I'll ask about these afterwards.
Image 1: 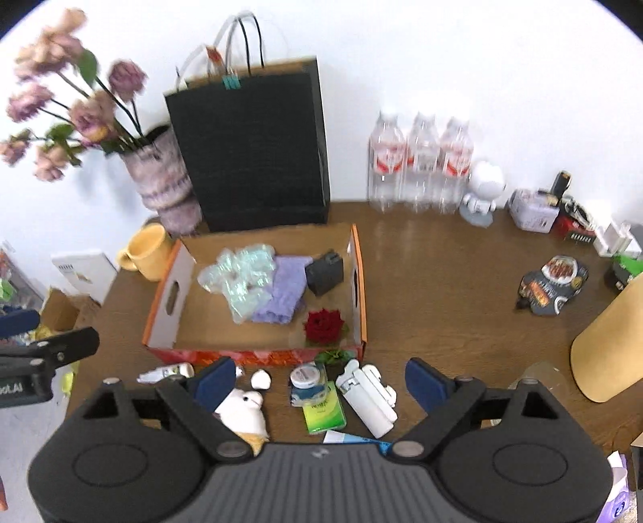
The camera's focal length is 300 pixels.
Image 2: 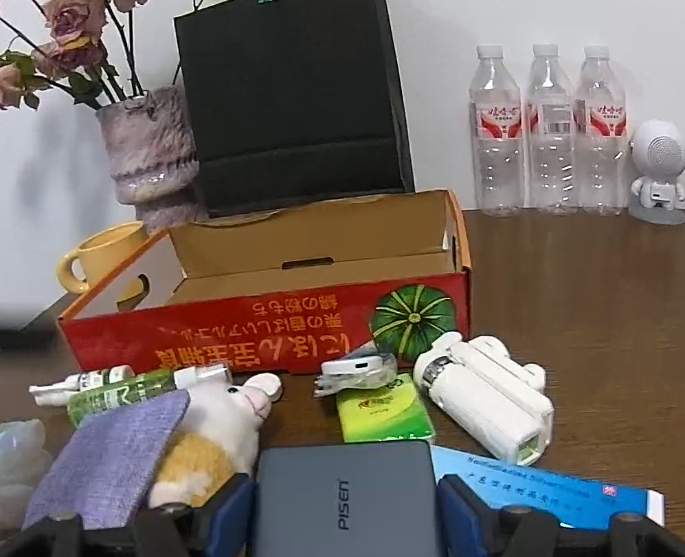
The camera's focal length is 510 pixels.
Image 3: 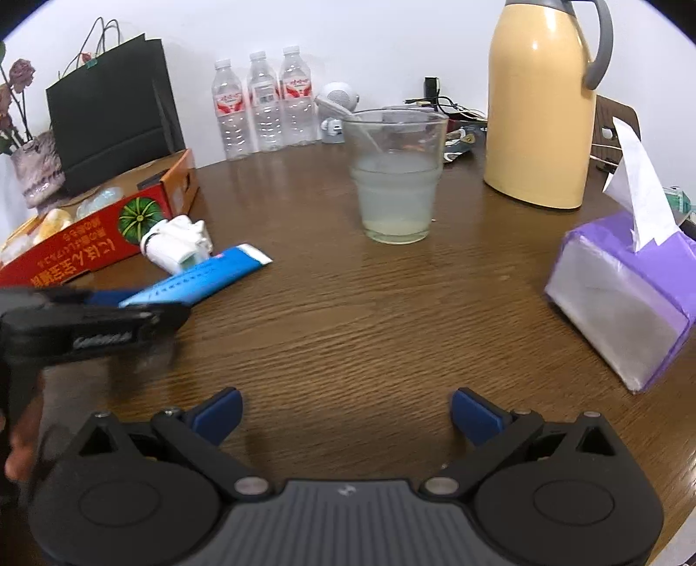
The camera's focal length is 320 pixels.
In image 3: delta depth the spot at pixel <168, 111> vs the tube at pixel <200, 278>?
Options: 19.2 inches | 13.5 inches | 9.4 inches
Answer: 9.4 inches
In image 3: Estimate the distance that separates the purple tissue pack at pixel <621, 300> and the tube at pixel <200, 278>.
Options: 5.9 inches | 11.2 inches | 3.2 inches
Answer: 11.2 inches
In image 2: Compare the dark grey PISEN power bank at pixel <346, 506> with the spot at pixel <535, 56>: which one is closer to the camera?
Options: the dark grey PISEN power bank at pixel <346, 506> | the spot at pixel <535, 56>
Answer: the dark grey PISEN power bank at pixel <346, 506>
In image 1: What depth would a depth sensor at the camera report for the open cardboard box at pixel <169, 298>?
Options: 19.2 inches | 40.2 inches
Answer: 19.2 inches
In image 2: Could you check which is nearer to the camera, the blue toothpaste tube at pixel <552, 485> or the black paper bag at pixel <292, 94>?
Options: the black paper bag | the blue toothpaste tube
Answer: the blue toothpaste tube
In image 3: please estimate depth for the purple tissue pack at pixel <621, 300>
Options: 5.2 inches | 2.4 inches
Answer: 5.2 inches
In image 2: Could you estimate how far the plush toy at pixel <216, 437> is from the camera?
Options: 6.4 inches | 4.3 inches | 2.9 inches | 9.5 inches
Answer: 9.5 inches
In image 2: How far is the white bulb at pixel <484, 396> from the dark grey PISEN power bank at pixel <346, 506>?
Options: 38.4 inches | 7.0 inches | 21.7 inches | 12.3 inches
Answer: 7.0 inches
